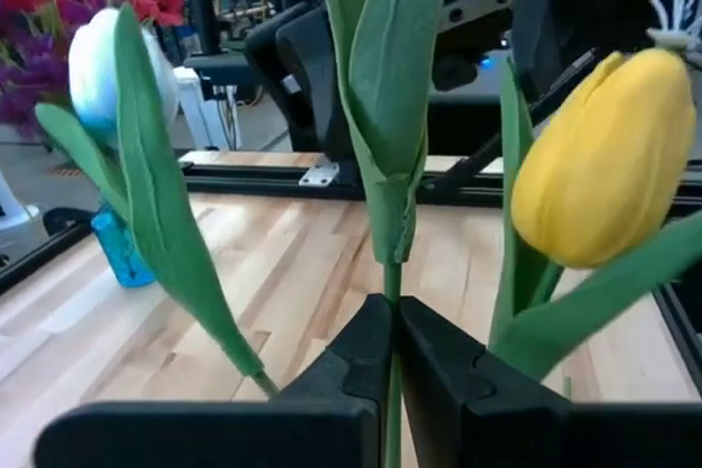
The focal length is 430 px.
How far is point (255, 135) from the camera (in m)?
3.505
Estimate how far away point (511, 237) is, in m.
0.107
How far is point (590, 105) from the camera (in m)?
0.087
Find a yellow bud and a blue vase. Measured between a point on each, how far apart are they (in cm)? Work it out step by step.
Yellow bud: pixel (596, 182), depth ≈ 8.6 cm
Blue vase: pixel (132, 272), depth ≈ 49.5 cm
Difference across the image ≈ 31.5 cm
Depth difference = 49.5 - 8.6 = 40.9 cm
Total distance = √(difference across the image² + depth difference²) = √(31.5² + 40.9²) = 51.6 cm
